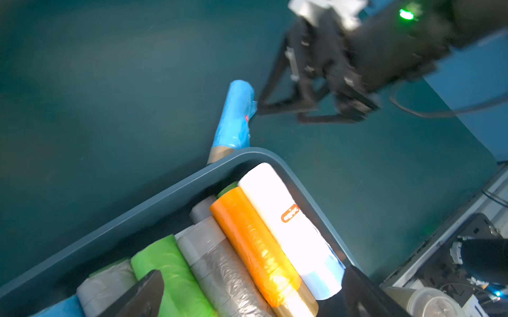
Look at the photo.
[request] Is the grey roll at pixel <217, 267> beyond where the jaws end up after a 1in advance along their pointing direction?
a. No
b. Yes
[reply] b.
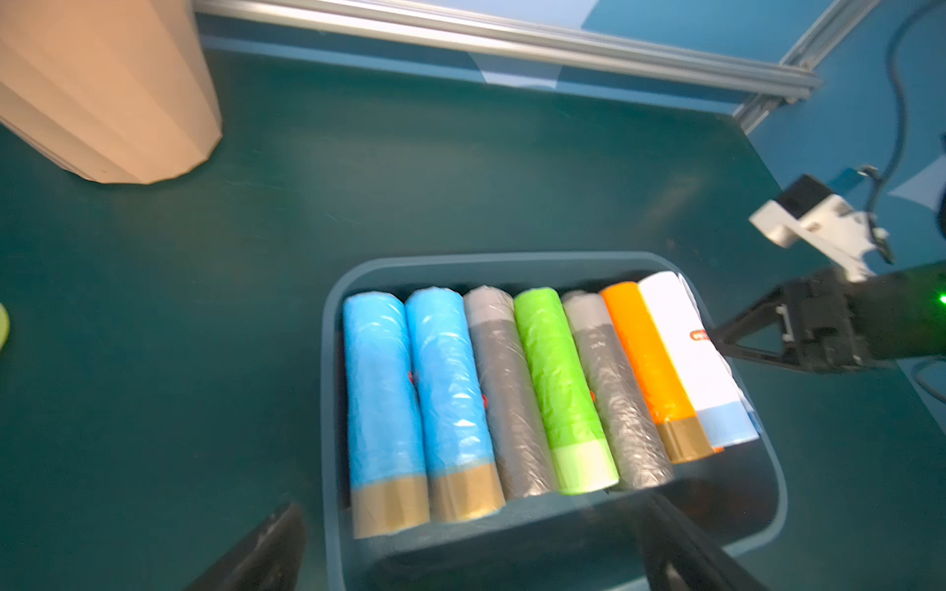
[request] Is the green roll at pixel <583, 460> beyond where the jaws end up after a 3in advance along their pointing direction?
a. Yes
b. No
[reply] a.
